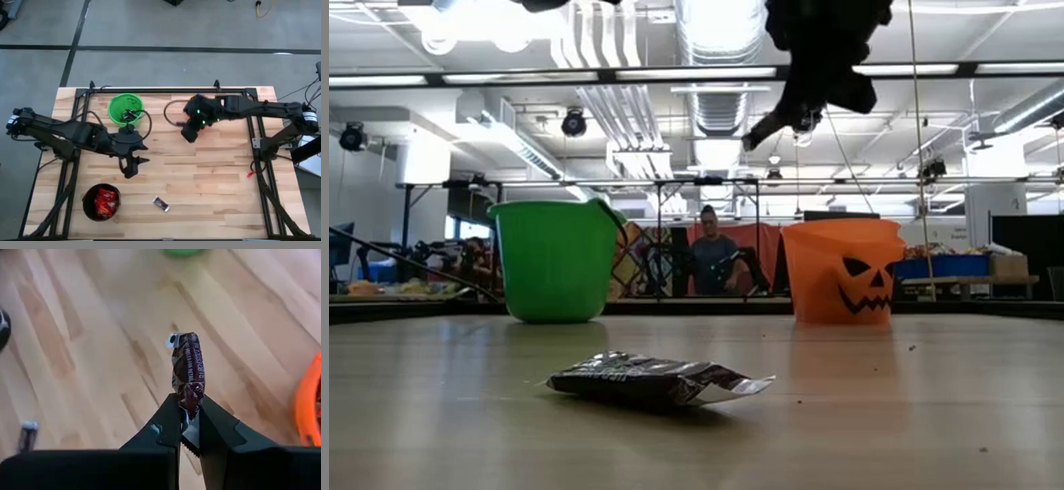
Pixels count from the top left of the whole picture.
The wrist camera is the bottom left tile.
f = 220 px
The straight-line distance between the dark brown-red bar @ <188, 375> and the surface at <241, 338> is 24 centimetres.
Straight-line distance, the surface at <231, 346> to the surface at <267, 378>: 7 centimetres.
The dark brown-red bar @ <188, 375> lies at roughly 10 centimetres from the camera.
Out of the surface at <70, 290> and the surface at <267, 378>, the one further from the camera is the surface at <70, 290>.
